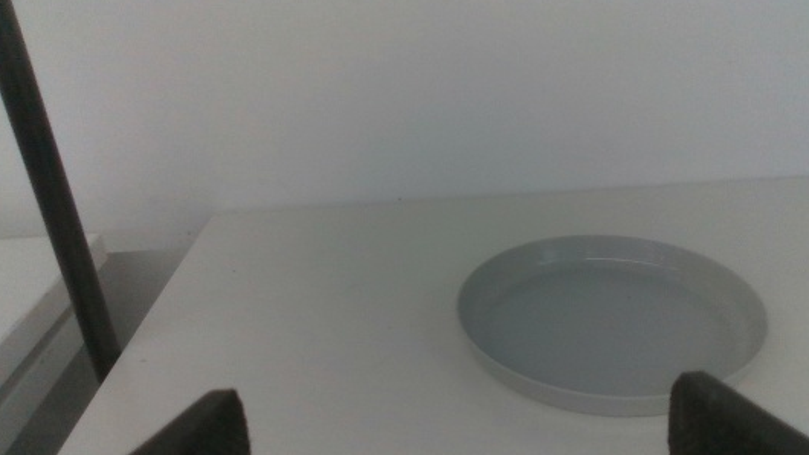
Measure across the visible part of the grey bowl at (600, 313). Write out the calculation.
Real size: about 18.2 cm
Opposite edges: (460, 317), (765, 334)
Size in the image = sqrt((765 - 460)^2 + (334 - 317)^2) = 305 px
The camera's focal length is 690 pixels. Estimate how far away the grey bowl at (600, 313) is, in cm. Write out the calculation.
Distance = focal length * real size / size in the image = 690 * 18.2 / 305 = 41.2 cm
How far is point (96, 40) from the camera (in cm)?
57.5
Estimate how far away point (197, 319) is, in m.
0.48
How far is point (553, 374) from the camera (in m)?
0.40
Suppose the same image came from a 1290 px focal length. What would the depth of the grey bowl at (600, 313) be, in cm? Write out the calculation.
Distance = focal length * real size / size in the image = 1290 * 18.2 / 305 = 77.0 cm
